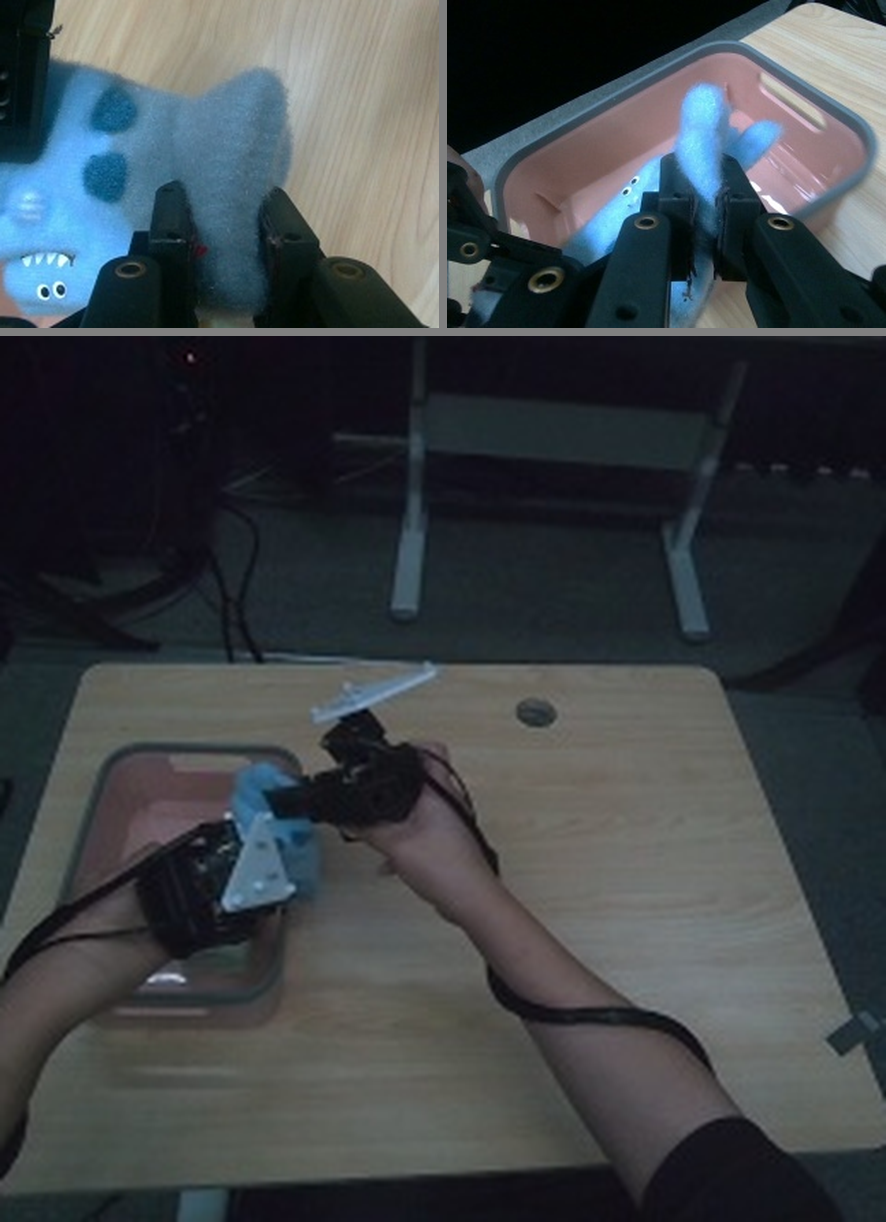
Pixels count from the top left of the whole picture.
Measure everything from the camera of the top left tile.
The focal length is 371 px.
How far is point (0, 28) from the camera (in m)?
0.080
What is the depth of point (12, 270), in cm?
11.8
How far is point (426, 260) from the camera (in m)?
0.201
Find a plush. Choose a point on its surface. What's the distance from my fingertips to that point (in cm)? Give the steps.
Where the fingertips would meet: pixel (216, 221), depth ≈ 11.2 cm
Plush: pixel (111, 166), depth ≈ 10.3 cm
Ahead = object depth - fingertip depth = 10.3 - 11.2 = -0.9 cm
Right of the fingertips ≈ -3.0 cm
Down from the fingertips ≈ -1.6 cm
Total distance = √(ahead² + right² + down²) = √((-0.9)² + (-3.0)² + (-1.6)²) = 3.5 cm
